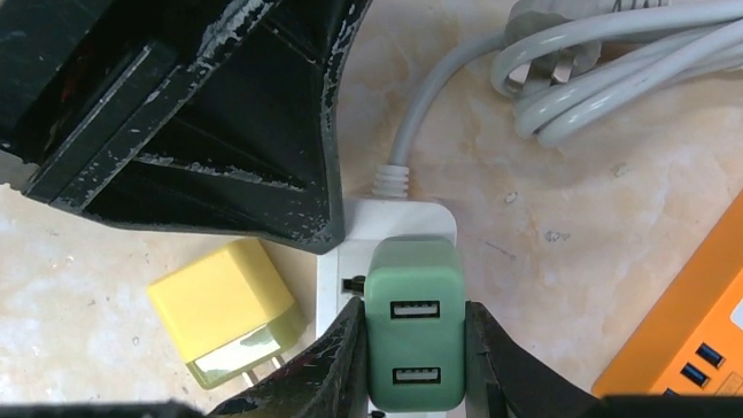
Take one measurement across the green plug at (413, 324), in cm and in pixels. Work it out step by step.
Physical size ≈ 2.4 cm
Edge pixels: (368, 324), (463, 324)
Size in the image = 463 − 368 = 95 px
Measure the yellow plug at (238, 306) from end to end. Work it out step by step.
Physical size ≈ 4.3 cm
Edge pixels: (174, 341), (283, 283)
Size in the image = √((283 − 174)² + (341 − 283)²) = 123 px
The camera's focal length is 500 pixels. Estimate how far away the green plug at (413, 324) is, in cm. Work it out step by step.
Distance from the camera = focal length × physical size ÷ size in the image = 500 × 2.4 ÷ 95 = 12.6 cm
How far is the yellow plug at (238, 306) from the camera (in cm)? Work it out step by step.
Distance from the camera = focal length × physical size ÷ size in the image = 500 × 4.3 ÷ 123 = 17.5 cm
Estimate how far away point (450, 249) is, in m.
0.14
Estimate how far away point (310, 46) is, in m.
0.10
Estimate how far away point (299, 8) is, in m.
0.09
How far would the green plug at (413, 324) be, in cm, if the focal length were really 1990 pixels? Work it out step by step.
Distance from the camera = focal length × physical size ÷ size in the image = 1990 × 2.4 ÷ 95 = 50.3 cm
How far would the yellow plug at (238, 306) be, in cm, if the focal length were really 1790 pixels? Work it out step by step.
Distance from the camera = focal length × physical size ÷ size in the image = 1790 × 4.3 ÷ 123 = 62.6 cm
